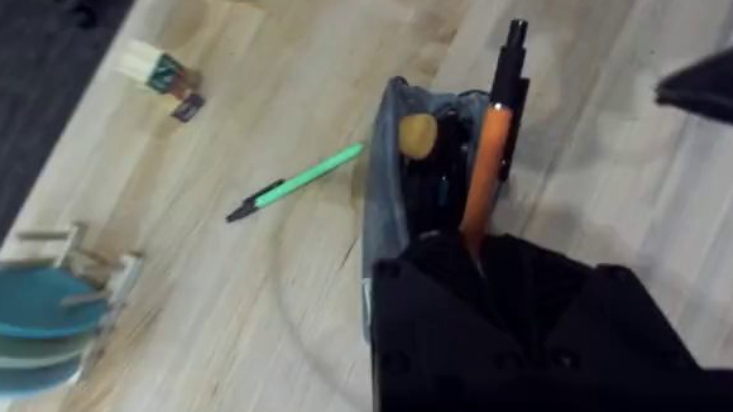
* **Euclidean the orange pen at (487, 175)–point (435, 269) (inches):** 1.9
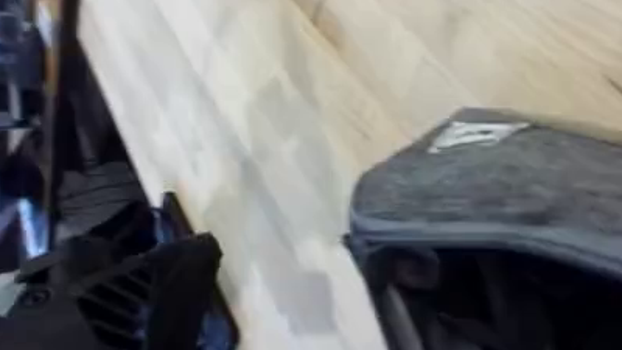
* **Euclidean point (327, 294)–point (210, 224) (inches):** 8.1
